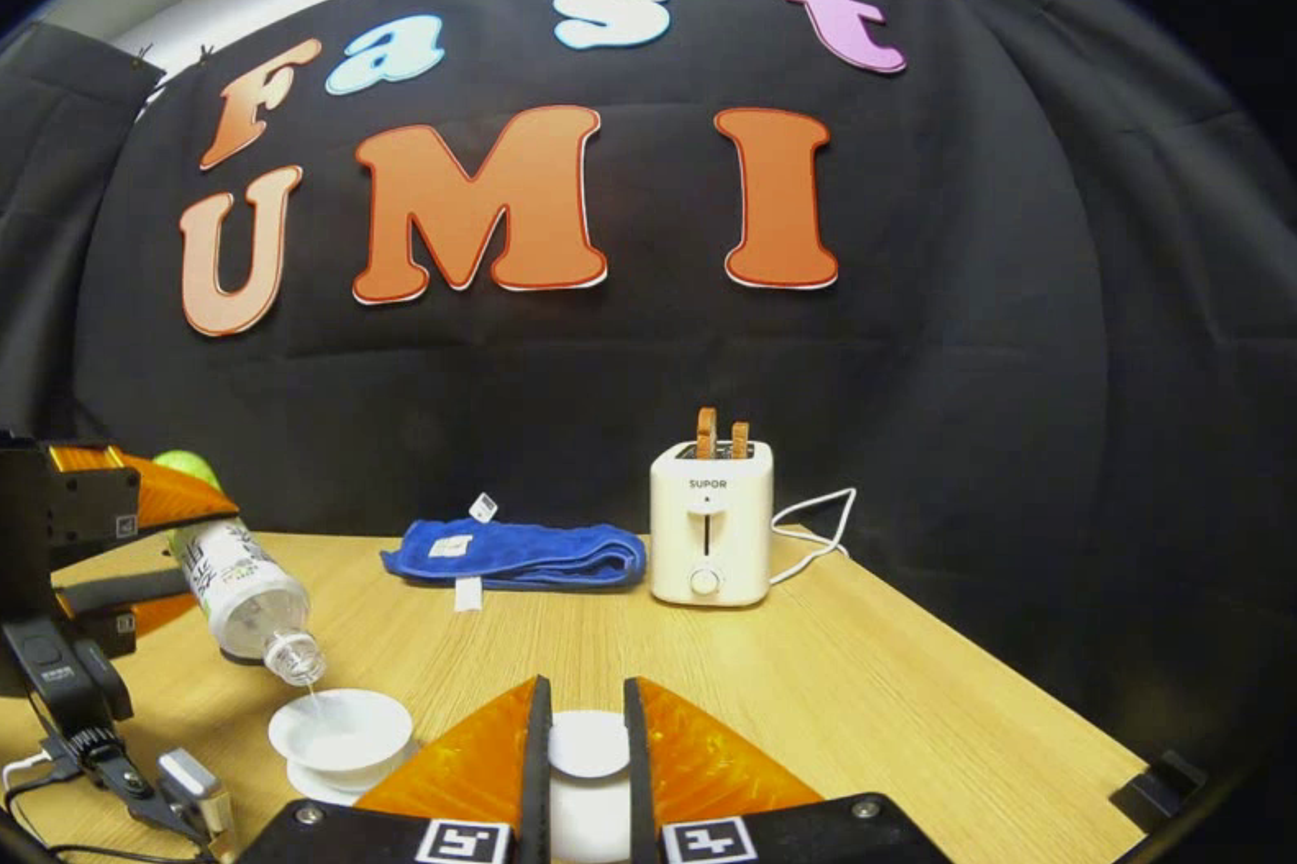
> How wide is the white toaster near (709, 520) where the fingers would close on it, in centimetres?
About 11 centimetres across.
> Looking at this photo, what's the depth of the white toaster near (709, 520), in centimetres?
Somewhere near 46 centimetres.
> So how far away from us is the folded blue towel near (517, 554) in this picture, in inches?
Close to 24 inches.
